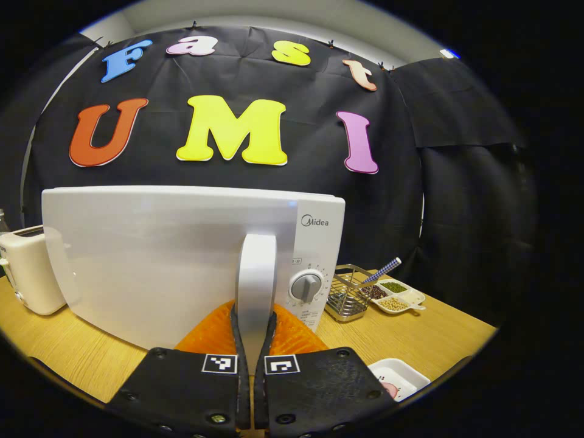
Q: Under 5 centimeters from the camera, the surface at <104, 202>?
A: nope
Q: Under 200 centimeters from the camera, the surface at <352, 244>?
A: yep
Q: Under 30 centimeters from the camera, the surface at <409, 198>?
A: nope
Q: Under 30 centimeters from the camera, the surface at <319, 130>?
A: nope
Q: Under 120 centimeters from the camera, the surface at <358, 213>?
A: yep
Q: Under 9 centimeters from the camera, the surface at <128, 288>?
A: nope
